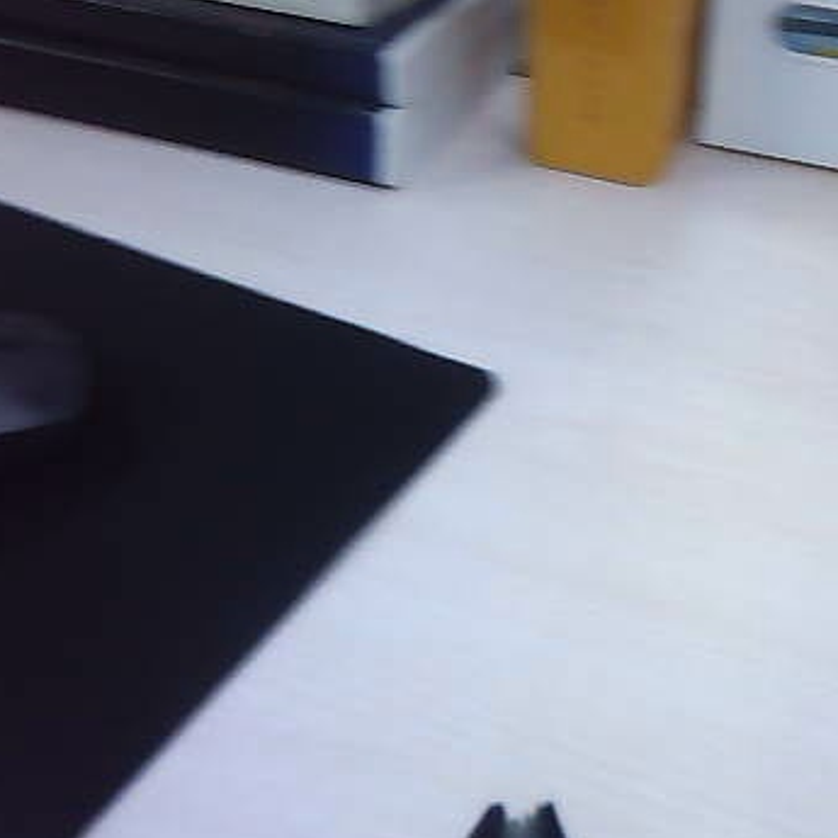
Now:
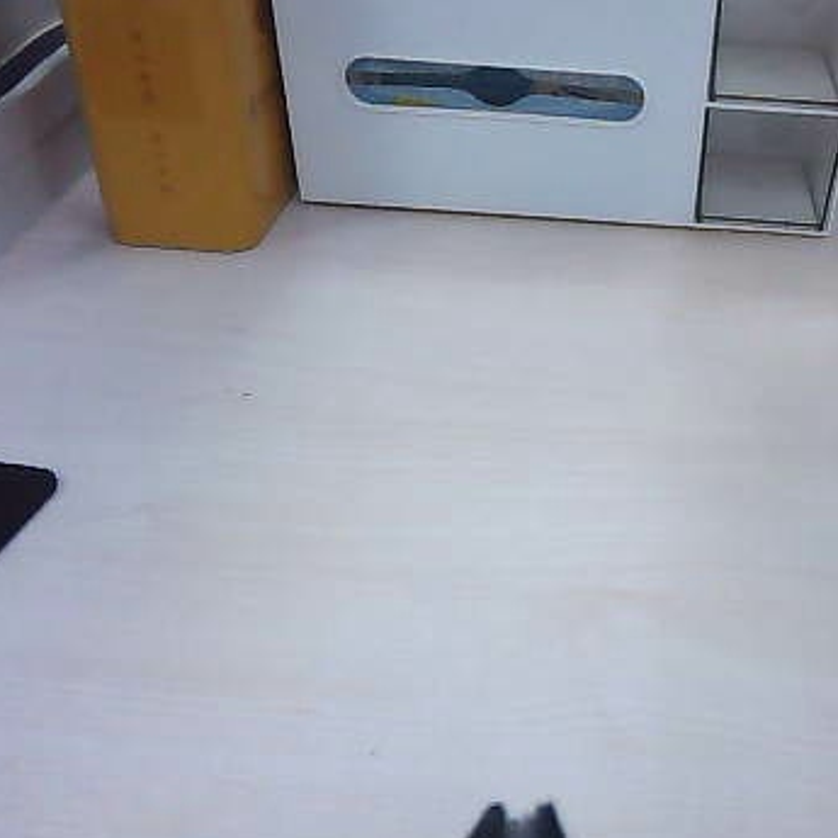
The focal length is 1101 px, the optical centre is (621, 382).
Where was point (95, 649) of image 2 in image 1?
[542, 554]
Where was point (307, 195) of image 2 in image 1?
[704, 137]
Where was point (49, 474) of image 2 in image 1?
[486, 375]
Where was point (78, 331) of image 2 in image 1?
[500, 242]
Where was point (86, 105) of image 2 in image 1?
[531, 24]
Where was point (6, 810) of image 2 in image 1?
[473, 692]
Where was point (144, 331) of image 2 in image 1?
[559, 251]
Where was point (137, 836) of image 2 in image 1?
[595, 745]
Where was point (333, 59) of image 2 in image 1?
[767, 2]
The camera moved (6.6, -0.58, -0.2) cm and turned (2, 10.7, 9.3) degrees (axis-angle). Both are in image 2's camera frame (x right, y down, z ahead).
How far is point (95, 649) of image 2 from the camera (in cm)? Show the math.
Same point in image 1: (542, 554)
Lens distortion: small
Corrected for the turn = (542, 554) rotated by (-2, -10.7, -9.3) degrees = (363, 627)
Shift in x = 363 - 95 = 268 px
Pixels from centre = 363 - 621 = -258 px
Depth = (focal length · move right - pixels from centre · move ahead) / shift = (1101 · 6.6 - (-258) · (-0.2)) / 268 = (7266.6 - 51.6) / 268 = 7215 / 268 = 26.9 cm
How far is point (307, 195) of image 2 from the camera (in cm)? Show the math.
Same point in image 1: (704, 137)
Lens distortion: small
Corrected for the turn = (704, 137) rotated by (-2, -10.7, -9.3) degrees = (461, 182)
Shift in x = 461 - 307 = 154 px
Pixels from centre = 461 - 621 = -160 px
Depth = (focal length · move right - pixels from centre · move ahead) / shift = (1101 · 6.6 - (-160) · (-0.2)) / 154 = (7266.6 - 32) / 154 = 7234.6 / 154 = 47.0 cm
